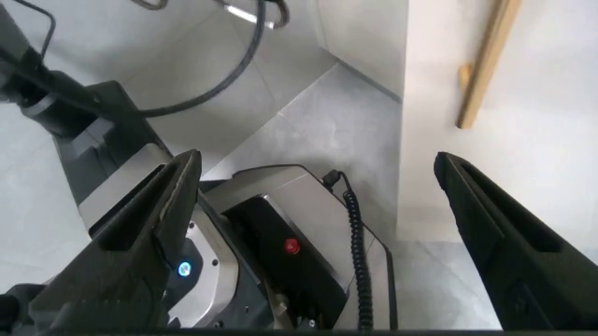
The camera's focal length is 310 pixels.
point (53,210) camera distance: 71.7 centimetres
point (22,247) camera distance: 72.7 centimetres
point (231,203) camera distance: 66.3 centimetres
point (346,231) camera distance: 60.4 centimetres
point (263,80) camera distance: 85.8 centimetres
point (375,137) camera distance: 85.1 centimetres
